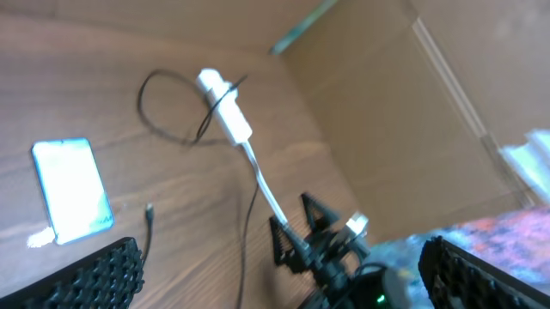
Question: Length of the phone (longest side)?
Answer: I'd guess 15.8 centimeters.

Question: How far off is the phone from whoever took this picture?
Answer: Roughly 42.7 centimeters from the viewpoint.

